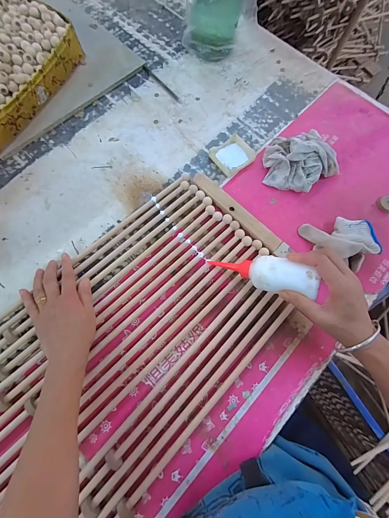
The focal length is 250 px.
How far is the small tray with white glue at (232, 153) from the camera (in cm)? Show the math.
Endpoints: (216, 166), (247, 144)
Physical size ≈ 8.0 cm
Apparent size = √((247 - 216)² + (166 - 144)²) = 38 px
Depth = focal length × physical size / apparent size = 250 × 8.0 / 38 = 52.6 cm
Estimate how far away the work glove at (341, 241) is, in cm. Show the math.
Endpoints: (301, 225), (362, 263)
Physical size ≈ 13.3 cm
Apparent size = √((362 - 301)² + (263 - 225)²) = 72 px
Depth = focal length × physical size / apparent size = 250 × 13.3 / 72 = 46.2 cm
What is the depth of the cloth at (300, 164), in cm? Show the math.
Endpoints: (262, 161), (337, 161)
Physical size ≈ 15.1 cm
Apparent size = 337 - 262 = 75 px
Depth = focal length × physical size / apparent size = 250 × 15.1 / 75 = 50.3 cm
